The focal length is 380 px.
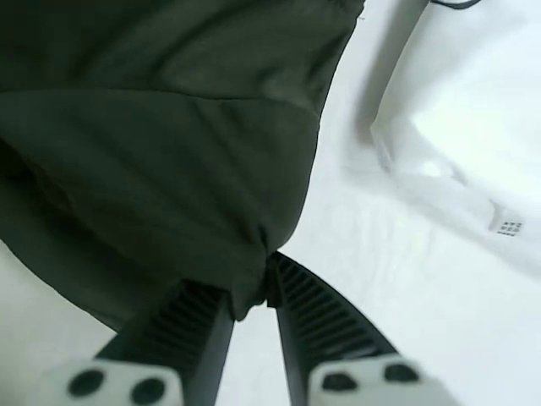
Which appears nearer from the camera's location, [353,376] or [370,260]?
[353,376]

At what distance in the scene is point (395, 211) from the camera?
20.4 cm

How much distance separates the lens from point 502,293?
21.5 cm

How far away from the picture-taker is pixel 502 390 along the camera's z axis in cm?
22.0

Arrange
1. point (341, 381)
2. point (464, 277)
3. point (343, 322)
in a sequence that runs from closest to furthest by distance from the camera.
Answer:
point (341, 381), point (343, 322), point (464, 277)

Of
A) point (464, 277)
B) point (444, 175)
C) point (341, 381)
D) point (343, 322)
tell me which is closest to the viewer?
point (341, 381)

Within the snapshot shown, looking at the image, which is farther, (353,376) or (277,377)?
(277,377)

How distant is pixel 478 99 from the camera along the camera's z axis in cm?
17.3

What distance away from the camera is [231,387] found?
0.657 feet

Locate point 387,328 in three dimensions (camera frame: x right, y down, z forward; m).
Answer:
(0.059, 0.068, 0.208)

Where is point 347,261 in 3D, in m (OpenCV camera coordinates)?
(0.036, 0.031, 0.203)

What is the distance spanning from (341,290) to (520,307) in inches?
4.14

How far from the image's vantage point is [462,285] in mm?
212

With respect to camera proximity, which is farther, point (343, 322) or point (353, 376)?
point (343, 322)

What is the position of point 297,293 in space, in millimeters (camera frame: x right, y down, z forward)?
(5, 26, 108)

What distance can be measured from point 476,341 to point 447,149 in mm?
117

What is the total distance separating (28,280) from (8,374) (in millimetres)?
48

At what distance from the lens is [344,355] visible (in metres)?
0.082

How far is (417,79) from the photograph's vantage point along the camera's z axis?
0.572ft

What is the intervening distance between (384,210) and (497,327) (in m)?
0.096

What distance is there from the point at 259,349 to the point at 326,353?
12.7 cm

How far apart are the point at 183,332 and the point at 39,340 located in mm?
140

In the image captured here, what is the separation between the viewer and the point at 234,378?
200mm
